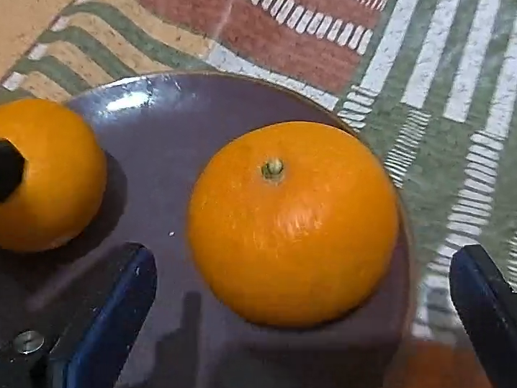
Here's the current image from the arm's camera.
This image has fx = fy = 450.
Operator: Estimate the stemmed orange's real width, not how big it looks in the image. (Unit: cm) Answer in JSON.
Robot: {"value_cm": 6.6}
